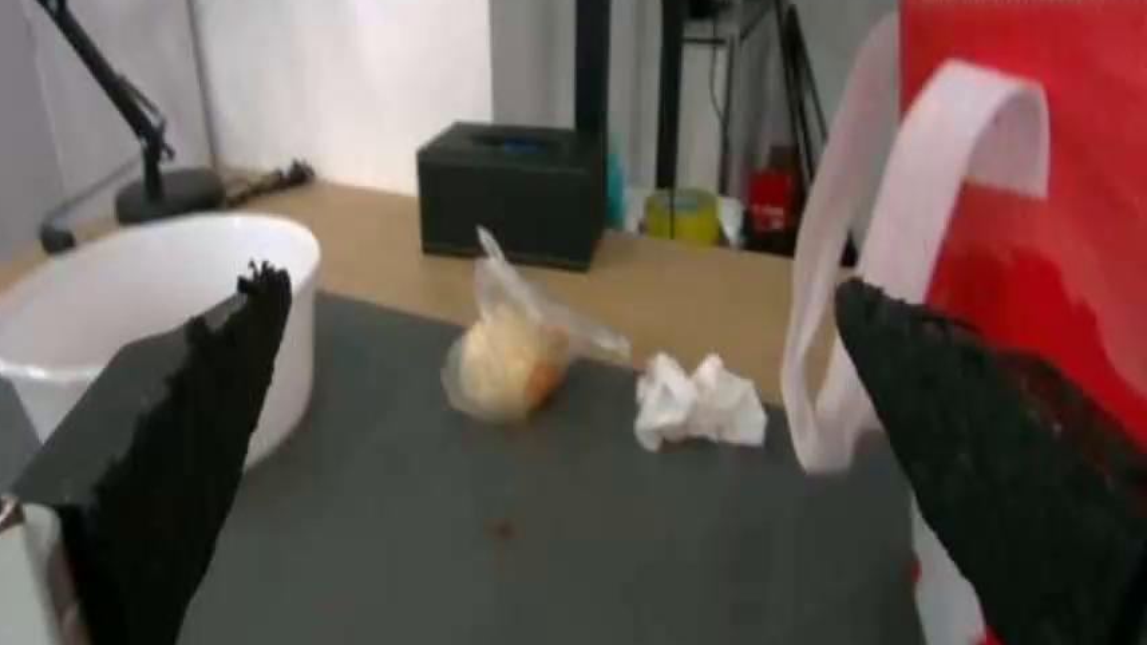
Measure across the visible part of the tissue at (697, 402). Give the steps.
Actual size ≈ 9.2 cm
Edges: (636, 402), (760, 402)
Apparent size = 760 − 636 = 124 px
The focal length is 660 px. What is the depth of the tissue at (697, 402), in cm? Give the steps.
Depth = focal length × actual size ÷ apparent size = 660 × 9.2 ÷ 124 = 49.0 cm
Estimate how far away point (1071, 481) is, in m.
0.076
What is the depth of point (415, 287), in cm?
71.6
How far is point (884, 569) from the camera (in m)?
0.387
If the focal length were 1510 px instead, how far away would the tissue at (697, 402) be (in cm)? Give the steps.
Depth = focal length × actual size ÷ apparent size = 1510 × 9.2 ÷ 124 = 112.0 cm
